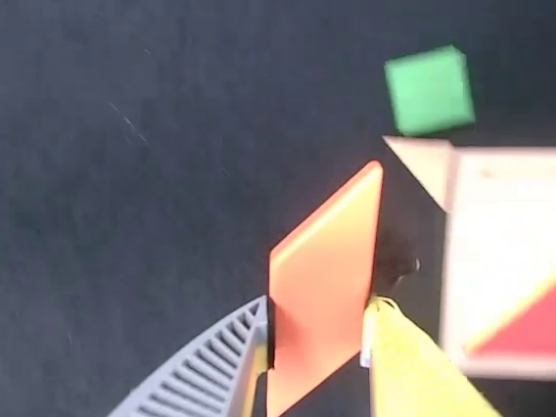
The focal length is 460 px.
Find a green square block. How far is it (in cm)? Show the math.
Pixel: (431, 91)
Endpoints: (422, 52), (438, 131)
Apparent span = sqrt((438 - 422)**2 + (131 - 52)**2) = 81 px
True span ~ 4.0 cm
Distance = focal length * true span / apparent span = 460 * 4.0 / 81 = 22.7 cm
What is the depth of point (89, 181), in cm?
25.1
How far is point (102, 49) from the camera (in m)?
0.24
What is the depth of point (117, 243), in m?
0.25
